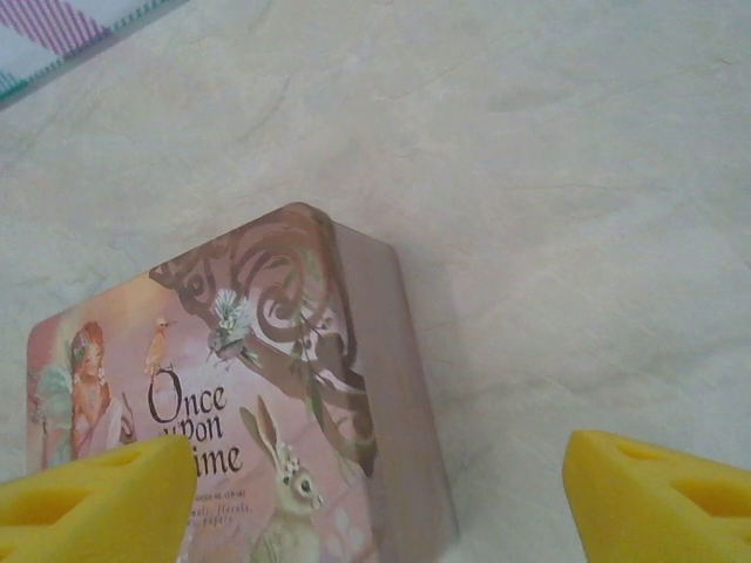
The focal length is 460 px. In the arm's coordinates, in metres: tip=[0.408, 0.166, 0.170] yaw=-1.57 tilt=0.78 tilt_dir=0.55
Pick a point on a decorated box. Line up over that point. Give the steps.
Decorated box: pixel (264, 346)
Going straight down, the gripper lands at: (523, 403)
Offset right in the picture ≈ -0.094 m
Offset up in the picture ≈ 0.028 m
Picture right, in the arm's axes = (cos(yaw), sin(yaw)) = (cos(-1.57), sin(-1.57)) = (0.001, -1.000)
Picture up, in the arm's axes = (-sin(yaw), cos(yaw)) = (1.000, 0.001)
Move = offset right × picture right + offset up × picture up = -0.094 × (0.001, -1.000) + 0.028 × (1.000, 0.001) = (0.028, 0.094) m
Target = tip + move = (0.408, 0.166) + (0.028, 0.094) = (0.436, 0.260) m
Length of the move = √(0.028² + 0.094²) = 0.098 m
Lined up before the move (within 0.02 m)? 0.098 ≥ 0.02, so no
